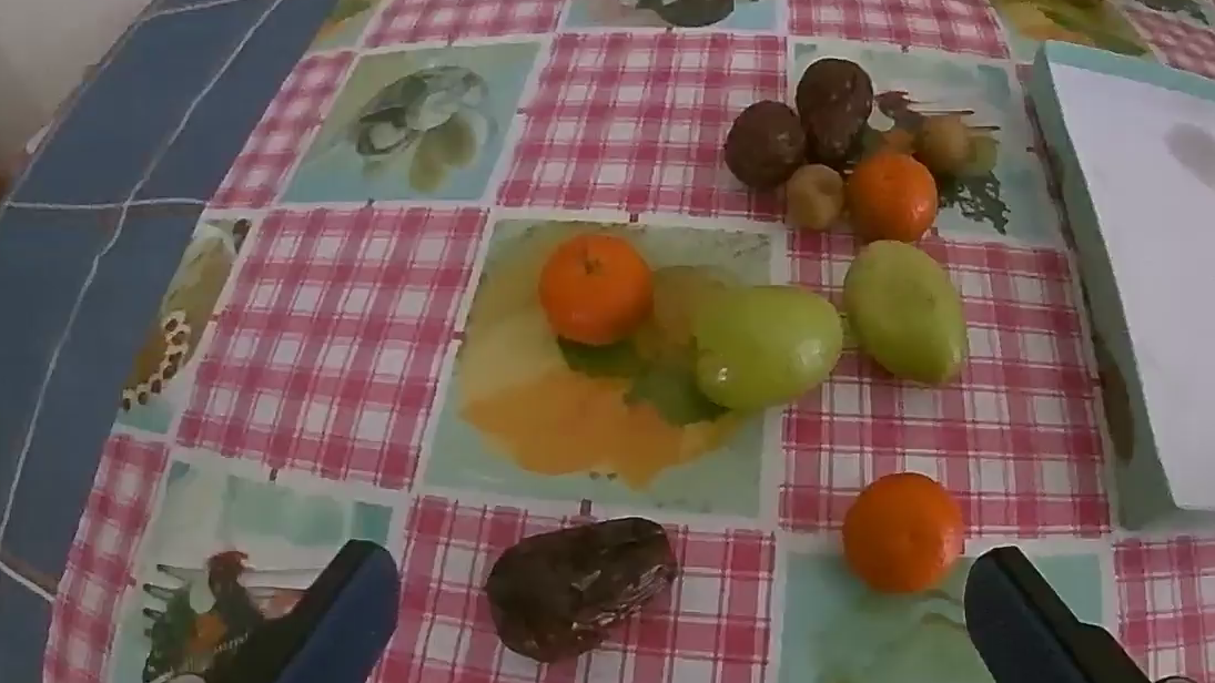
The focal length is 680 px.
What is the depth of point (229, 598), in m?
0.194
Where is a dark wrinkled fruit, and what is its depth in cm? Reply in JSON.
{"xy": [556, 590], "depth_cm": 17.3}
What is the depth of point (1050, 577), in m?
0.192
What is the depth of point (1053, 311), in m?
0.241
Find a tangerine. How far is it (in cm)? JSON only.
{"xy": [889, 194], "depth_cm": 23.7}
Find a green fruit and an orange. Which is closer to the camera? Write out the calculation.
Green fruit: pixel (901, 304), depth ≈ 20.9 cm
Orange: pixel (901, 525), depth ≈ 17.8 cm
Compare the depths: 17.8 < 20.9
Closer to the camera: orange
